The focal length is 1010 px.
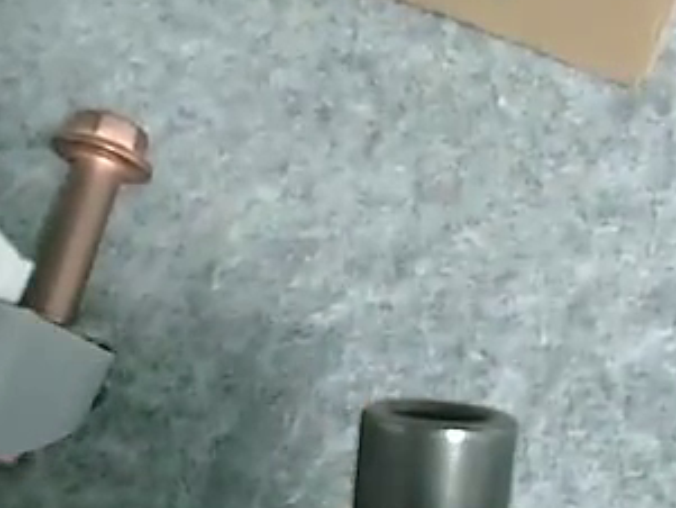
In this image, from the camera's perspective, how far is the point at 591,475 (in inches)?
7.73

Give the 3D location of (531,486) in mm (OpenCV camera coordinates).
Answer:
(38, 46, 197)

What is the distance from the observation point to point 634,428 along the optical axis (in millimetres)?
199

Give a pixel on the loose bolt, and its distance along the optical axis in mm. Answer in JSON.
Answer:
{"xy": [81, 221], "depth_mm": 220}

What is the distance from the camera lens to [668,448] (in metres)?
0.197

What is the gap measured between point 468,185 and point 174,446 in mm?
84

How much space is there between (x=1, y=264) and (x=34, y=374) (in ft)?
0.065

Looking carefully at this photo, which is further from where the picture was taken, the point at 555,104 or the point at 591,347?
the point at 555,104

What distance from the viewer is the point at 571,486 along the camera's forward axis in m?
0.196

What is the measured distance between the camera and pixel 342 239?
0.728ft

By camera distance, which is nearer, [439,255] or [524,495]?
[524,495]

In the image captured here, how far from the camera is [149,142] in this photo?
0.236m

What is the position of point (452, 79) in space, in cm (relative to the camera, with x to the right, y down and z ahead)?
(2.6, -4.0, 23.5)

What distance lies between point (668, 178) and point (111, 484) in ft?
0.441

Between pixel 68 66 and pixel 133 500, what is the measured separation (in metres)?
0.101

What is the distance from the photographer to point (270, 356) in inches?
8.39

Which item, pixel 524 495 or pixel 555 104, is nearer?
pixel 524 495

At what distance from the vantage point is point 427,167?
0.744 feet
